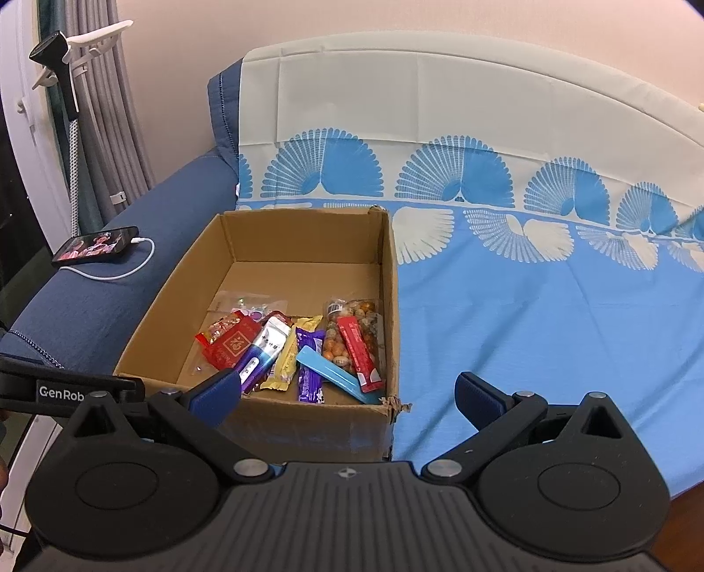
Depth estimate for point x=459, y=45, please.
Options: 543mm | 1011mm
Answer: 543mm
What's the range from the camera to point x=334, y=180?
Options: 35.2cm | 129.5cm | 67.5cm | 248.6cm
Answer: 67.5cm
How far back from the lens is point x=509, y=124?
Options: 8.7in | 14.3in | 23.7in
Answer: 23.7in
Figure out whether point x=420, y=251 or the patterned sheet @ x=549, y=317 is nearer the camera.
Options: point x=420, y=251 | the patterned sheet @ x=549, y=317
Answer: the patterned sheet @ x=549, y=317
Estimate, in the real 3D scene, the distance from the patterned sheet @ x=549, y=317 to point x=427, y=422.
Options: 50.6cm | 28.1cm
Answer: 28.1cm
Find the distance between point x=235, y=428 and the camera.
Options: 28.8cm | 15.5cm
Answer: 28.8cm
